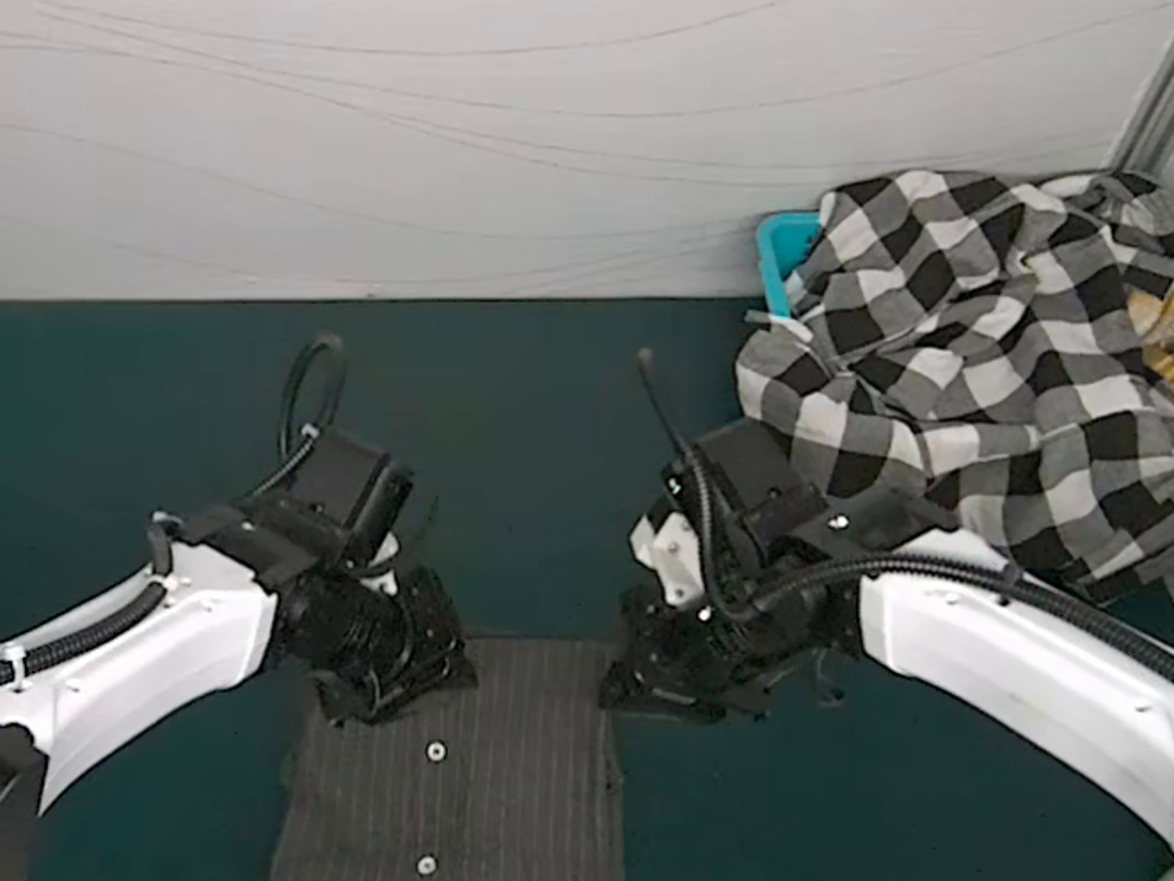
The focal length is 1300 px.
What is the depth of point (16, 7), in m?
1.038
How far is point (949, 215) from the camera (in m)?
1.102
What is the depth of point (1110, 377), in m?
1.001
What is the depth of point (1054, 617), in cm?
56.1
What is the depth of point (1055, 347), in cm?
103.7
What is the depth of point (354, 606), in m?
0.760
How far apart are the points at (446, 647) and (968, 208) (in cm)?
63.6
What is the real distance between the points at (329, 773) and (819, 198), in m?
0.687
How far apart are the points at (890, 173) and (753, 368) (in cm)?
26.4
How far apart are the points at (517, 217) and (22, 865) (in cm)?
84.6
